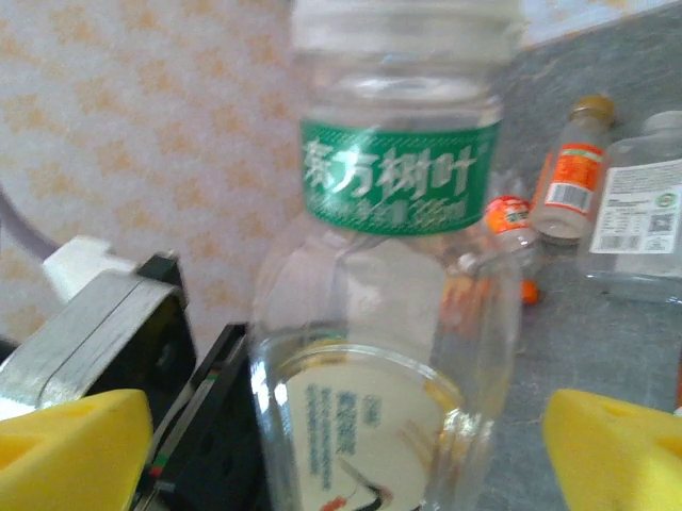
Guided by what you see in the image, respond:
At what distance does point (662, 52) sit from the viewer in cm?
43.8

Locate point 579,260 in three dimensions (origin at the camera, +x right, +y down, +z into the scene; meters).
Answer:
(0.207, 0.007, 0.366)

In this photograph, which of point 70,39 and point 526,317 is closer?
point 526,317

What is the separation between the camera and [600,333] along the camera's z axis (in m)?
0.374

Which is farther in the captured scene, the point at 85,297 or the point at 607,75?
the point at 607,75

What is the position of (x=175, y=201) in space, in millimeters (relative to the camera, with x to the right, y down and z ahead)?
(-288, -85, 704)

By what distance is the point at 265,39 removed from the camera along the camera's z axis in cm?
72.8

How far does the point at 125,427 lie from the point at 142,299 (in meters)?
0.041

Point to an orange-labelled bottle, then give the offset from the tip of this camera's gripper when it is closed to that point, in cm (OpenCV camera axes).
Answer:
(570, 176), offset (21.5, -10.8, 30.2)

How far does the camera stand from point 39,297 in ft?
1.975

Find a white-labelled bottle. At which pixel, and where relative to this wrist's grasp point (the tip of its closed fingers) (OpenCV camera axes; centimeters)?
(639,213), offset (24.2, -6.7, 24.6)

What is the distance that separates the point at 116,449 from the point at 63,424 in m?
0.013

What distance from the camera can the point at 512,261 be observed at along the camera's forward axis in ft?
1.410

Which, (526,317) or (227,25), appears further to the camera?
(227,25)

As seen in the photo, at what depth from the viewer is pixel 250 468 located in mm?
163

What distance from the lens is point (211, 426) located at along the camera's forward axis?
14.1 cm

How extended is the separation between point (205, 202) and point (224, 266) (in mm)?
121

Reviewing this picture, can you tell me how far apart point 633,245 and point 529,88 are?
0.325 metres

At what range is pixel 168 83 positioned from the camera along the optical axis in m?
0.669
